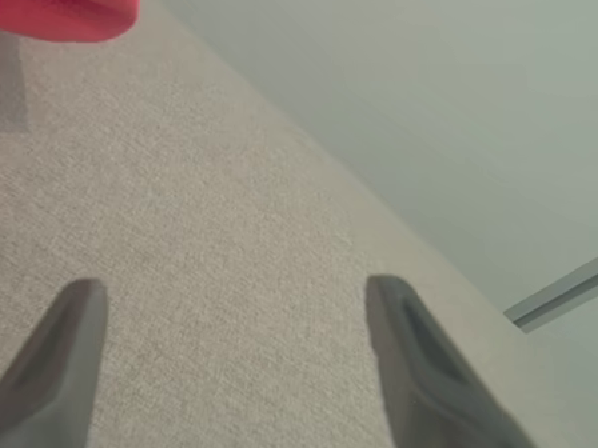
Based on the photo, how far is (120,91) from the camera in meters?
0.30

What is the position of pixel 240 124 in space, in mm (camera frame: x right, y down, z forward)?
(-34, -58, 386)

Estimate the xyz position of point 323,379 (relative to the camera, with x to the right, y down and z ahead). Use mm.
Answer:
(11, 68, 283)

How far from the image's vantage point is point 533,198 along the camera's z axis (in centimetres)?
85.8

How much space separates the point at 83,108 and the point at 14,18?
84 millimetres

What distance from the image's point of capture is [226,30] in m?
0.75

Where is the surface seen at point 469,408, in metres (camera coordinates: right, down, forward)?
(0.020, 0.022, 0.079)

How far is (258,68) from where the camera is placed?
769mm

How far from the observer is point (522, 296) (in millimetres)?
953

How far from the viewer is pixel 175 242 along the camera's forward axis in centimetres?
26.4

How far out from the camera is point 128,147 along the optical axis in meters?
0.28

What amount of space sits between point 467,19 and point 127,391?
0.64m

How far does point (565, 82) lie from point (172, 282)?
0.65 meters

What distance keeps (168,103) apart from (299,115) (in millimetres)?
475

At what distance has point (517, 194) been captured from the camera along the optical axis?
856 mm

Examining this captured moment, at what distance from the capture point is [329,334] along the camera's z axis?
0.31 metres

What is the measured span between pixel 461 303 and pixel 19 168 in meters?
0.35
